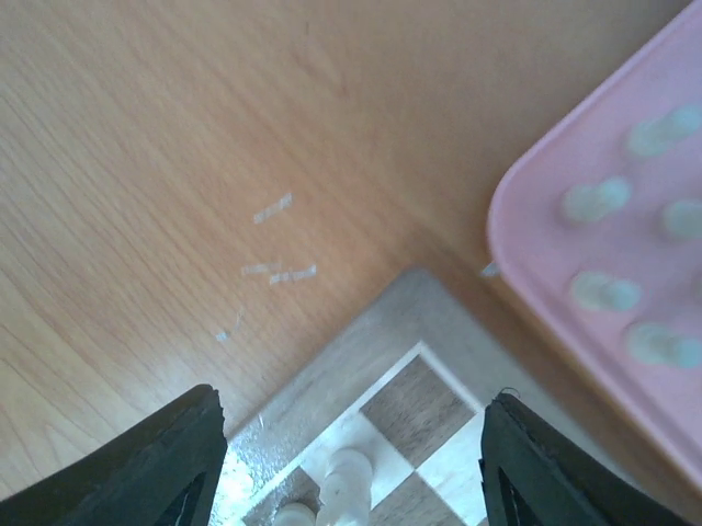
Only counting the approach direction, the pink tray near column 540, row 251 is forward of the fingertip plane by 90 mm.
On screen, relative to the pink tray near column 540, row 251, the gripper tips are lower.
